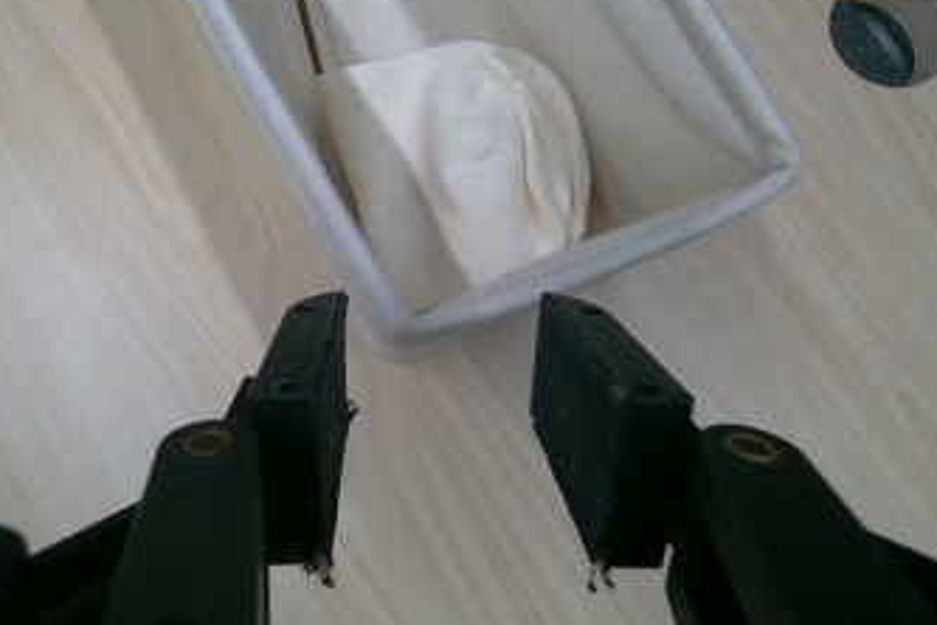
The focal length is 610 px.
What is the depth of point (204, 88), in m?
0.243
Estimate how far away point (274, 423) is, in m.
0.073
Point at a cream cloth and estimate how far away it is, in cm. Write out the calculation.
Location: (471, 156)
Endpoints: (356, 199), (581, 126)
Apparent span = √((581 − 356)² + (199 − 126)²) = 237 px
Real span ≈ 7.7 cm
Depth = focal length × real span / apparent span = 610 × 7.7 / 237 = 19.8 cm
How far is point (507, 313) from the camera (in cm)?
12.8
